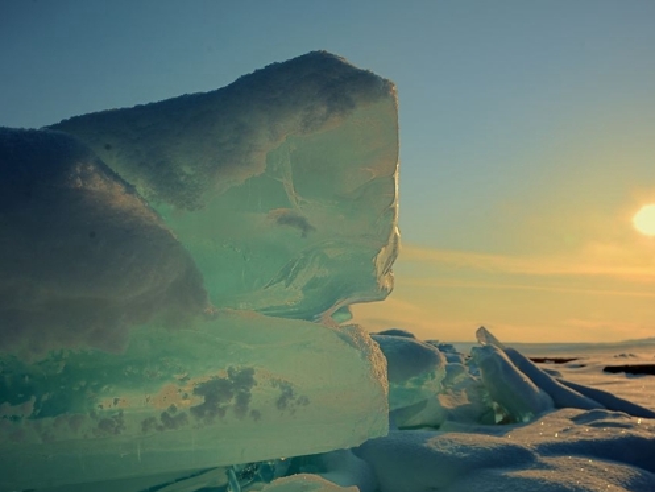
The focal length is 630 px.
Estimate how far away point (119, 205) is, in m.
1.292
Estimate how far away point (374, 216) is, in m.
1.754
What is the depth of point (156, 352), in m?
1.439
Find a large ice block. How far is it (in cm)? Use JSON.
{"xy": [269, 181], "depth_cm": 165.6}
